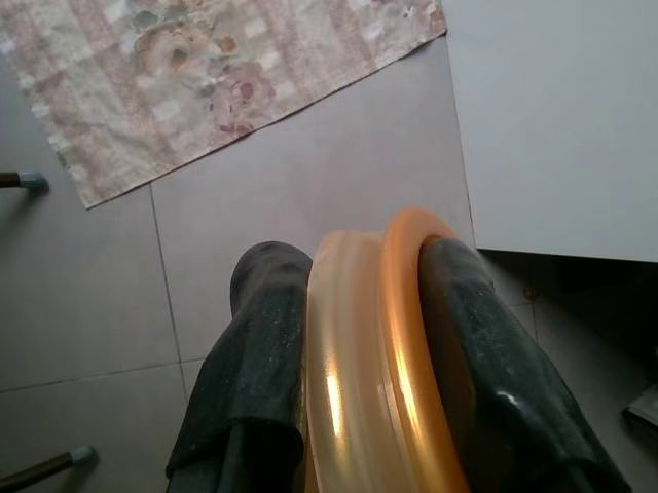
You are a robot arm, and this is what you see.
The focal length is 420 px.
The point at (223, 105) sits 25.0 inches from the camera.
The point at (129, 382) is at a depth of 25.3 inches.
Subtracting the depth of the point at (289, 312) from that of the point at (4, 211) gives 21.7 inches.
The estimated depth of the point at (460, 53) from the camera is 24.7 inches.
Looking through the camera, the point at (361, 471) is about 2.4 inches away.
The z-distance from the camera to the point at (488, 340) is 2.5 inches.
